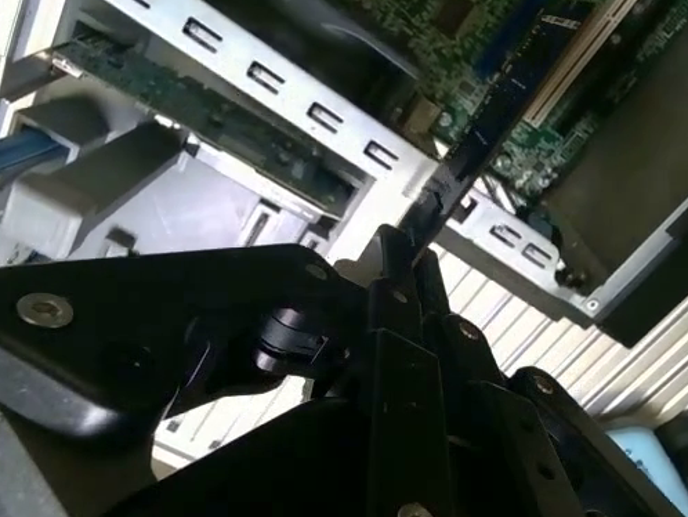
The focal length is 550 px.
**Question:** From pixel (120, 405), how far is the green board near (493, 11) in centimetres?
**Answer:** 30.6 cm

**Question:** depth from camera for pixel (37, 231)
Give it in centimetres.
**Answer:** 23.6 cm

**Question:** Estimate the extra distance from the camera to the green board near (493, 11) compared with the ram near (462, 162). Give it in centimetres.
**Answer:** 16.0 cm

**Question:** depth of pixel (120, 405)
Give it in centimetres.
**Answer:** 6.7 cm

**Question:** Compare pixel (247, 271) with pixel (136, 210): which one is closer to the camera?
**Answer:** pixel (247, 271)

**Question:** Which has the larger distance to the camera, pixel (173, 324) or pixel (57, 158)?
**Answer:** pixel (57, 158)

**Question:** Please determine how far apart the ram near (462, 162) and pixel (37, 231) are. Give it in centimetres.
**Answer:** 18.4 cm

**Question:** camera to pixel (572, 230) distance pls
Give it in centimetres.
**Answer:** 29.9 cm

